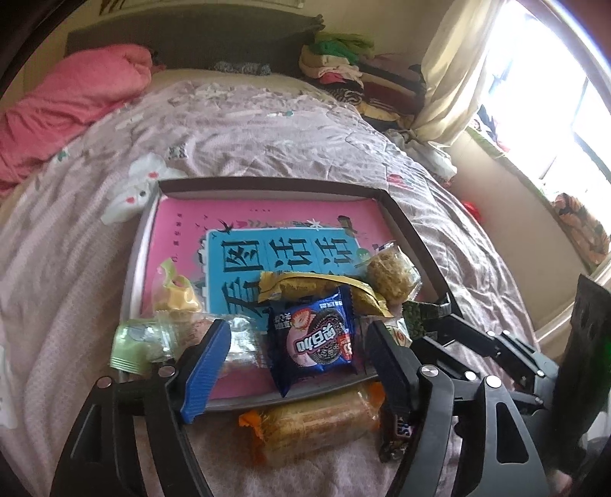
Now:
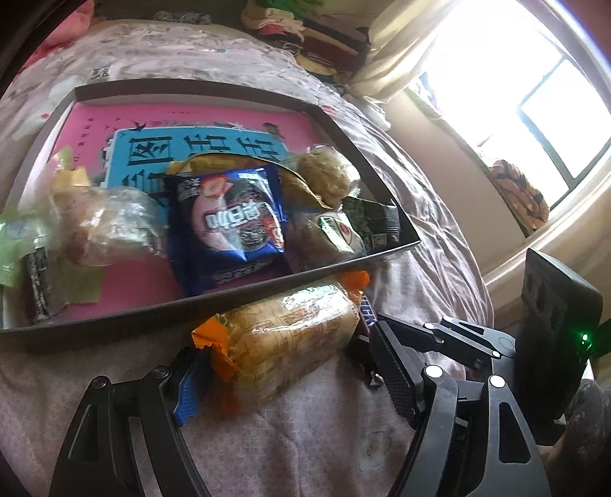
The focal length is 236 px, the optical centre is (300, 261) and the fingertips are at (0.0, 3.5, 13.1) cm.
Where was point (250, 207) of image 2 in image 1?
[328, 329]
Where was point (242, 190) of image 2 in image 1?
[322, 318]
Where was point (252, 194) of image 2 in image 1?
[330, 319]
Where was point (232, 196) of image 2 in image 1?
[315, 324]
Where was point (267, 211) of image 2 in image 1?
[341, 330]
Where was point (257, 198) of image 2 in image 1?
[333, 321]
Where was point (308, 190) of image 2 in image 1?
[374, 303]
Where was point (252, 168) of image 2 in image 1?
[330, 295]
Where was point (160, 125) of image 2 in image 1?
[246, 227]
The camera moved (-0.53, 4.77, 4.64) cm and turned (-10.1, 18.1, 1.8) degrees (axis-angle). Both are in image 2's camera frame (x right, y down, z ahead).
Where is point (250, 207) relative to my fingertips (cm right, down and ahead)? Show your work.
Match in image 1: (328, 329)
Lens distortion: small
With the camera's turn undone = (328, 329) rotated by (10.1, -18.1, -1.8) degrees = (254, 286)
Parallax in y = 286 - 207 = 79 px
Pixels from centre = 286 - 261 = 25 px
Depth = (focal length * move down - pixels from centre * move ahead) / parallax = (236 * 4.77 - 25 * 4.64) / 79 = (1125.72 - 116) / 79 = 1009.72 / 79 = 12.8 cm
Right of the camera = (x - centre x) * depth / focal length = (250 - 300) * 12.8 / 236 = -2.7 cm
Down from the camera = (y - centre y) * depth / focal length = (207 - 261) * 12.8 / 236 = -2.9 cm
From the fingertips = (right, down, depth) - fingertips = (-2.7, -2.9, 12.8) - (0.0, 3.5, 13.1) = (-2.7, -6.4, -0.3) cm
Between the fingers? no
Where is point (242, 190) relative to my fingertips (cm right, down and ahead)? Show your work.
Match in image 1: (322, 318)
Lens distortion: small
With the camera's turn undone = (322, 318) rotated by (10.1, -18.1, -1.8) degrees = (248, 276)
Parallax in y = 276 - 190 = 86 px
Pixels from centre = 276 - 261 = 15 px
Depth = (focal length * move down - pixels from centre * move ahead) / parallax = (236 * 4.77 - 15 * 4.64) / 86 = (1125.72 - 69.6) / 86 = 1056.12 / 86 = 12.3 cm
Right of the camera ≈ -3.2 cm
Down from the camera ≈ -3.9 cm
From the fingertips = (right, down, depth) - fingertips = (-3.2, -3.9, 12.3) - (0.0, 3.5, 13.1) = (-3.2, -7.4, -0.8) cm
Between the fingers? no
